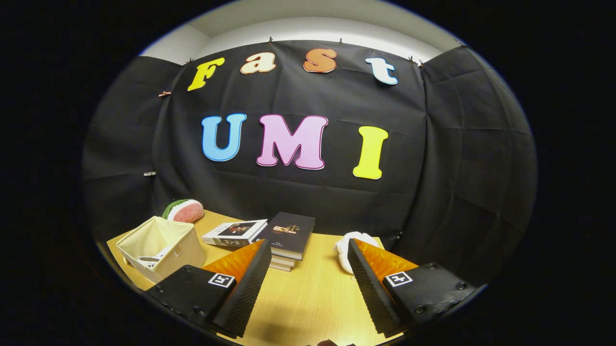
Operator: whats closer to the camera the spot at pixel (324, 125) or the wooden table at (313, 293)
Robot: wooden table at (313, 293)
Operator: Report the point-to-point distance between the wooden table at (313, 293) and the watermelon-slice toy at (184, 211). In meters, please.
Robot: 0.699
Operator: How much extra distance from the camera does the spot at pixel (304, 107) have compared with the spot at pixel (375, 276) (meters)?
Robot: 0.707
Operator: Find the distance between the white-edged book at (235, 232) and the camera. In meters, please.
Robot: 0.510
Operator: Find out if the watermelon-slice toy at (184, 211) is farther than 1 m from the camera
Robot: No.
